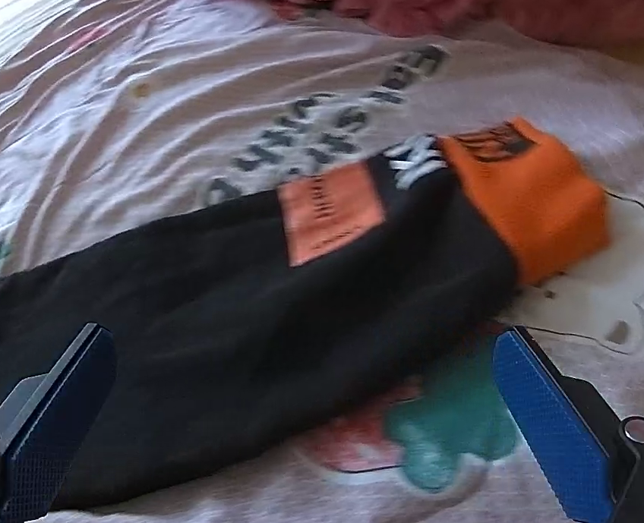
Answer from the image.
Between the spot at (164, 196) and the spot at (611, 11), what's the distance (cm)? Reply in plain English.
Roughly 29.7 centimetres.
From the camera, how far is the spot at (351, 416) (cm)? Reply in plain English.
15.1 centimetres or so.
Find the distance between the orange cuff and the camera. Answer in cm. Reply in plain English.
16.4 centimetres or so.
